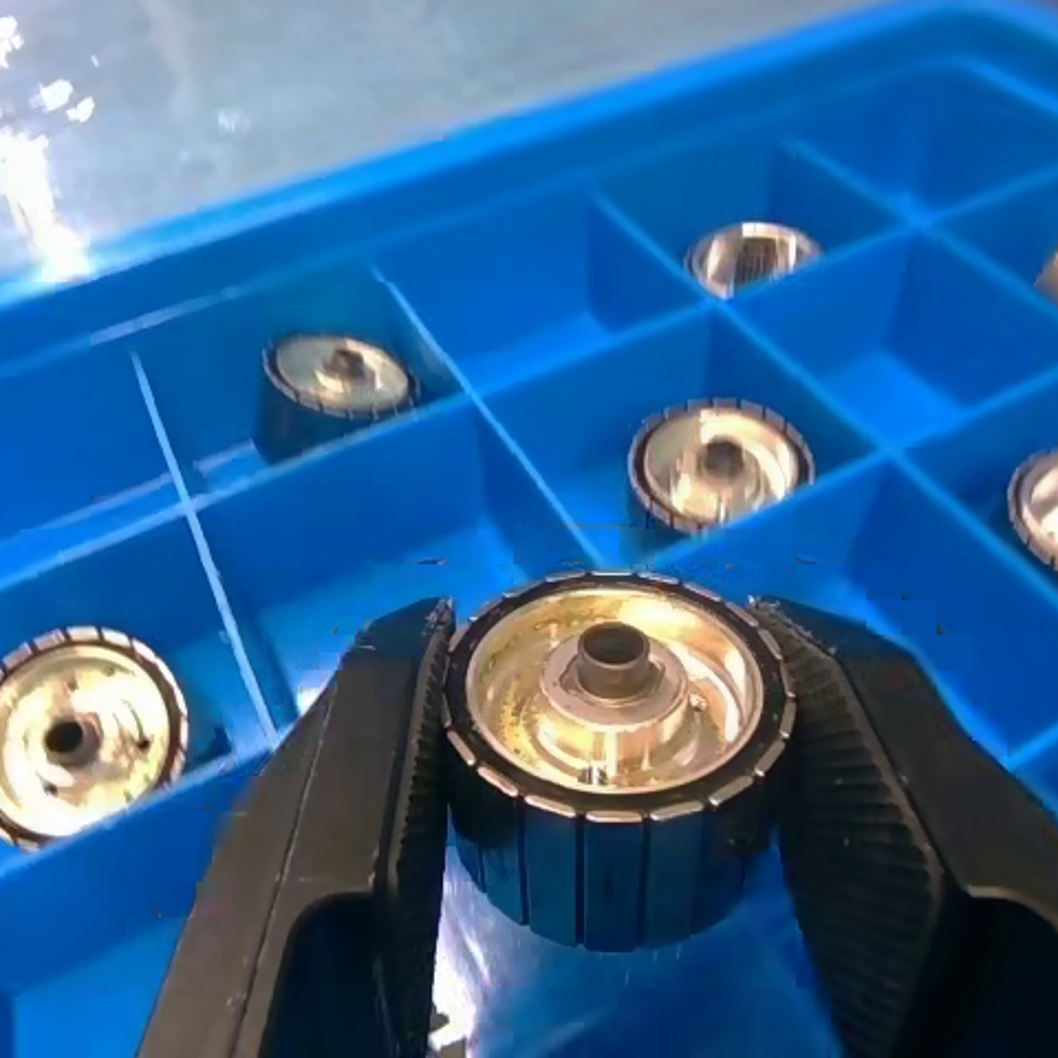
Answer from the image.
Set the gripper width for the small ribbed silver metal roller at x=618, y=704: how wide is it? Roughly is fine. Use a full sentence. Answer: The true width of the small ribbed silver metal roller at x=618, y=704 is 1 in.
